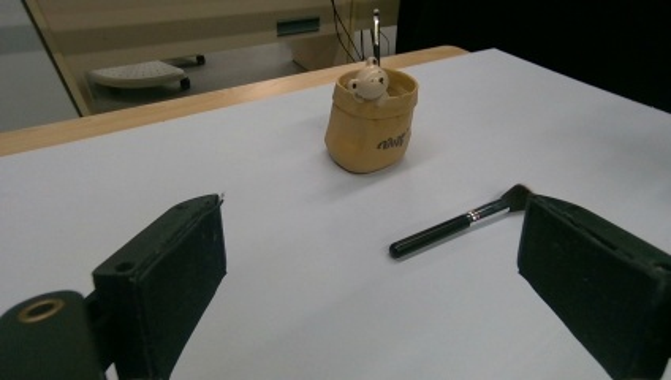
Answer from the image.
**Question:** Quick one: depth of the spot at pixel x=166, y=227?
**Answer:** About 7.6 centimetres from the camera.

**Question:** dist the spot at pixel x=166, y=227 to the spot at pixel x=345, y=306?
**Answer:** Approximately 17.0 centimetres.

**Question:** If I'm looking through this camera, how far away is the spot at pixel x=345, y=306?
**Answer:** 22.5 centimetres, roughly.

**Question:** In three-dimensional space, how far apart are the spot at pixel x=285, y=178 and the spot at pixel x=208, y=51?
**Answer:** It's about 129.2 centimetres.

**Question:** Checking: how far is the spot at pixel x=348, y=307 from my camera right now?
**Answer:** 22.4 centimetres.

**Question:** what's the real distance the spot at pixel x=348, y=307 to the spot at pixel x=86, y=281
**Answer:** Close to 17.8 centimetres.

